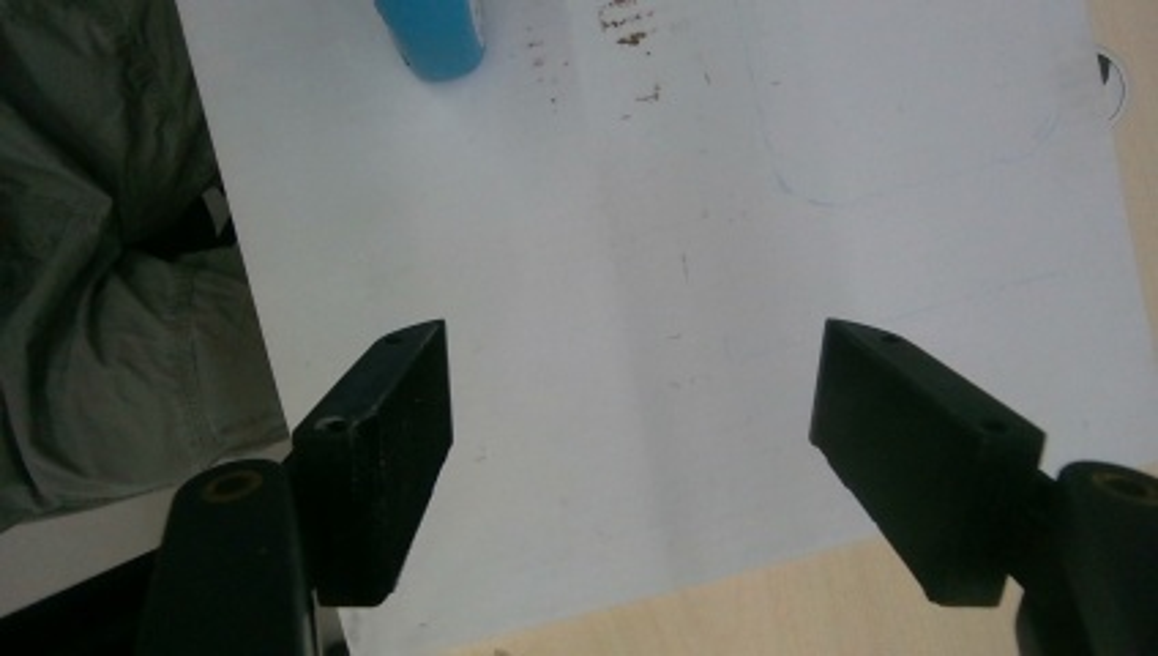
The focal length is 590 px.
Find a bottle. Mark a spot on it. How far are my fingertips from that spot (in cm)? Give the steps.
Where the fingertips would meet: at (624, 373), depth ≈ 11.2 cm
Bottle: at (441, 53), depth ≈ 29.1 cm
Ahead = object depth - fingertip depth = 29.1 - 11.2 = 17.9 cm
Right of the fingertips ≈ -7.6 cm
Down from the fingertips ≈ -14.4 cm
Straight-line distance = sqrt(ahead^2 + right^2 + down^2) = sqrt(17.9^2 + (-7.6)^2 + (-14.4)^2) = 24.2 cm
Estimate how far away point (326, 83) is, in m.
0.32
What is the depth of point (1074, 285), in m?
0.34
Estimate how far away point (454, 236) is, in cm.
32.9
